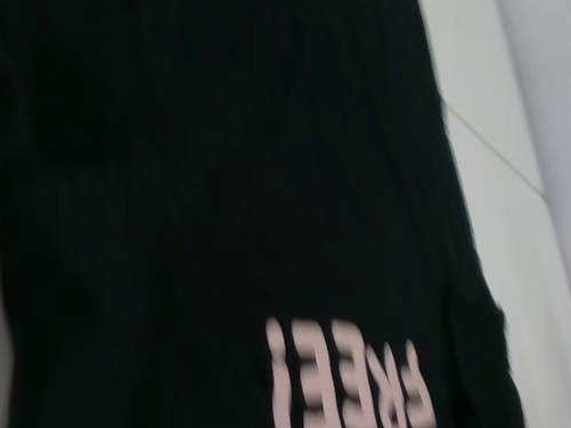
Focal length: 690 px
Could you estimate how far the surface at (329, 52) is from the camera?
0.465 meters.
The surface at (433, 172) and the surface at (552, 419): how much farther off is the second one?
0.121 meters.
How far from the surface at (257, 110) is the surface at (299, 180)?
0.044 meters.
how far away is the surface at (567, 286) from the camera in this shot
0.916 meters.
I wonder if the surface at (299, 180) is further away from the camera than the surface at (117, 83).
Yep.
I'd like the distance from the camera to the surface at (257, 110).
0.358 meters.
